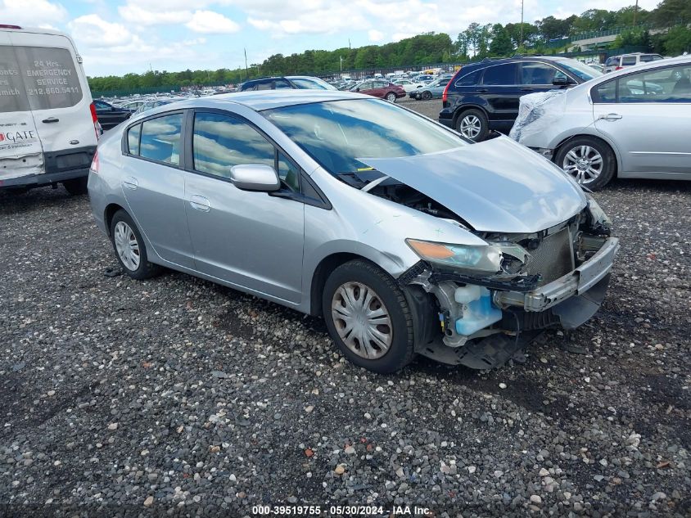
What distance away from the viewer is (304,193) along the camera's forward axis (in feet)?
11.7

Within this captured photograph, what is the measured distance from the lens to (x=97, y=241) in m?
6.98

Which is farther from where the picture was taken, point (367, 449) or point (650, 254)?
point (650, 254)

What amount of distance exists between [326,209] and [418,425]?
1.39 metres

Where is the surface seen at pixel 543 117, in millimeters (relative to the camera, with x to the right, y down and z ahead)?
(2685, -1923, 7553)

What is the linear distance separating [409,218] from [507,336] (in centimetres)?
97

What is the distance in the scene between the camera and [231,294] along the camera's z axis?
4.95 meters

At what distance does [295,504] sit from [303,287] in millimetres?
1491

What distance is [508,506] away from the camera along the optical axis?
8.12 feet

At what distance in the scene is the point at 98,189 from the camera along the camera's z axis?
5369 millimetres

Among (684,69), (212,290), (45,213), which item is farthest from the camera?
(45,213)

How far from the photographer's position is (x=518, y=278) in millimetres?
3032

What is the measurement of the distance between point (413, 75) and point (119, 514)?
6544 centimetres

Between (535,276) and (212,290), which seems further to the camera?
(212,290)

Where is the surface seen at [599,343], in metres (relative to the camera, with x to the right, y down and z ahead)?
(1.70, 0.56, 3.72)

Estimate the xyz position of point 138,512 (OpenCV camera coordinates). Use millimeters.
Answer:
(-951, 1168, 2561)

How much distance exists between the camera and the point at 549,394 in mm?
3222

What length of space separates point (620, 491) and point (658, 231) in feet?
13.2

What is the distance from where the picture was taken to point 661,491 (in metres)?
2.48

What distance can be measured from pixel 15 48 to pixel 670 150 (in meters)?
9.02

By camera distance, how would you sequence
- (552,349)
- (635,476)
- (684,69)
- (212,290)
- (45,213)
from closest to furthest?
(635,476) < (552,349) < (212,290) < (684,69) < (45,213)

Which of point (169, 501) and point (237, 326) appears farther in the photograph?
point (237, 326)

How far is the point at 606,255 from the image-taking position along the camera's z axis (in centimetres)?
353
